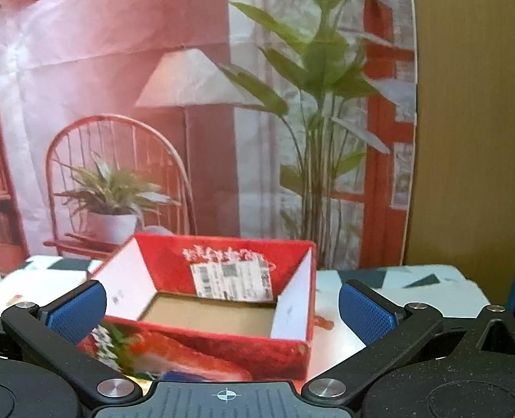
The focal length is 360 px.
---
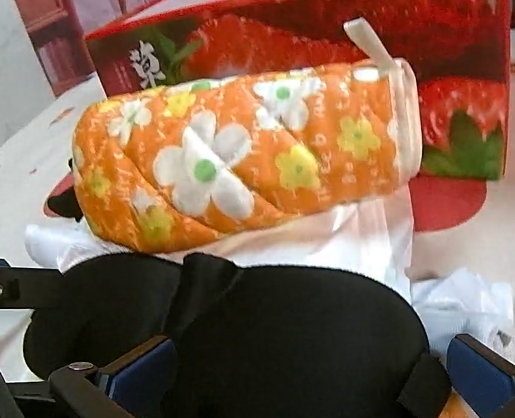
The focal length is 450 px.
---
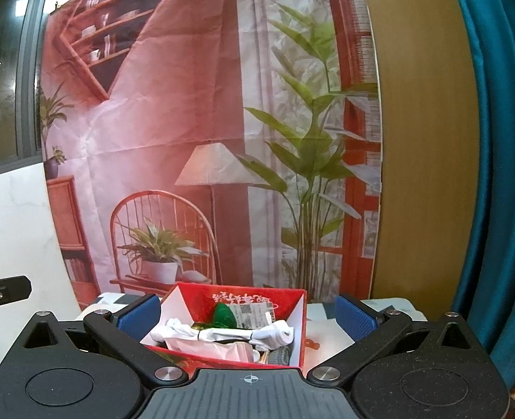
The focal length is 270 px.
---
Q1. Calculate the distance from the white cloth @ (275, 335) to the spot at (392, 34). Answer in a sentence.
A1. The white cloth @ (275, 335) and the spot at (392, 34) are 805 mm apart.

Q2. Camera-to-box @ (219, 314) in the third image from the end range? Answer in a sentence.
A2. Looking through the camera, the box @ (219, 314) in the third image from the end is about 568 mm away.

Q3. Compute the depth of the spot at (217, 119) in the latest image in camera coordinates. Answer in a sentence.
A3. From the lens, the spot at (217, 119) in the latest image is about 727 mm away.

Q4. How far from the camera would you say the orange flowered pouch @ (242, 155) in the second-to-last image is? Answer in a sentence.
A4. From the lens, the orange flowered pouch @ (242, 155) in the second-to-last image is about 214 mm away.

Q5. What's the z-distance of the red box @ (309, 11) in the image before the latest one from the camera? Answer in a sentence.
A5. Seen from the camera, the red box @ (309, 11) in the image before the latest one lies at a depth of 237 mm.

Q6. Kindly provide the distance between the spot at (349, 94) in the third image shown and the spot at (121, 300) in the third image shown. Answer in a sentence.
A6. The spot at (349, 94) in the third image shown and the spot at (121, 300) in the third image shown are 916 mm apart.

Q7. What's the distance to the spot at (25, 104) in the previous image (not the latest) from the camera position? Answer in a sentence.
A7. Seen from the camera, the spot at (25, 104) in the previous image (not the latest) lies at a depth of 1162 mm.

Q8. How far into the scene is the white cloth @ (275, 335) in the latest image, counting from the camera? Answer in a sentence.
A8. From where the picture was taken, the white cloth @ (275, 335) in the latest image is about 416 mm away.

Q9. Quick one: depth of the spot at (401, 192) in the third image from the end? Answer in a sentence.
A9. The spot at (401, 192) in the third image from the end appears at a camera distance of 749 mm.

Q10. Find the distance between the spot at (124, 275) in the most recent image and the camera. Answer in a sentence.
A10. Measured from the camera, the spot at (124, 275) in the most recent image is 907 mm away.

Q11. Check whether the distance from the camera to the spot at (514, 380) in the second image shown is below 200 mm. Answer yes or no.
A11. Yes.

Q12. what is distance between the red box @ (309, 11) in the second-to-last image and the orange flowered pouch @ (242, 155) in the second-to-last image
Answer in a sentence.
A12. The actual distance between the red box @ (309, 11) in the second-to-last image and the orange flowered pouch @ (242, 155) in the second-to-last image is close to 96 mm.

